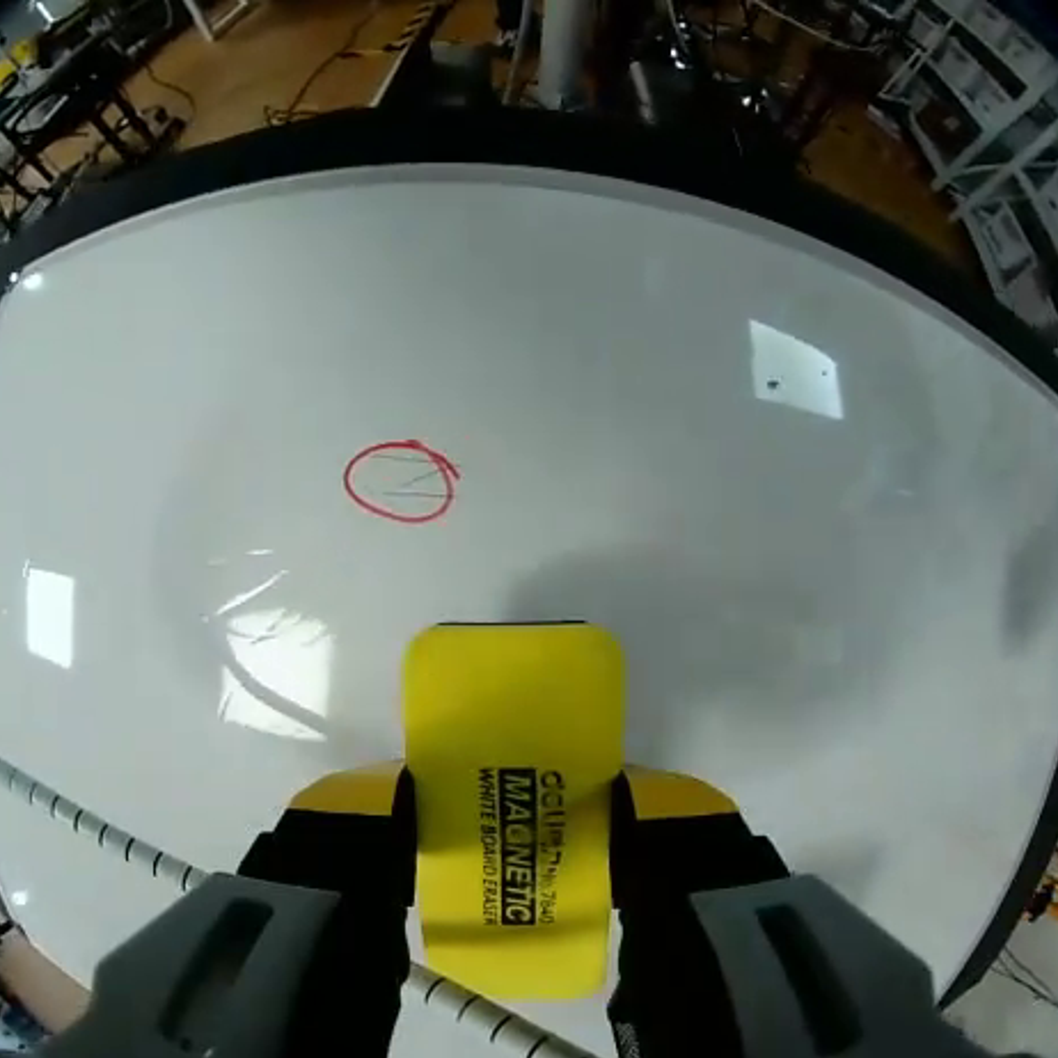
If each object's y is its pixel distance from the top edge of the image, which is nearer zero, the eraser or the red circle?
the red circle
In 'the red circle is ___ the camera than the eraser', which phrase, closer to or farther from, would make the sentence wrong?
closer to
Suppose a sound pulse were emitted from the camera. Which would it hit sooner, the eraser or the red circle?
the eraser
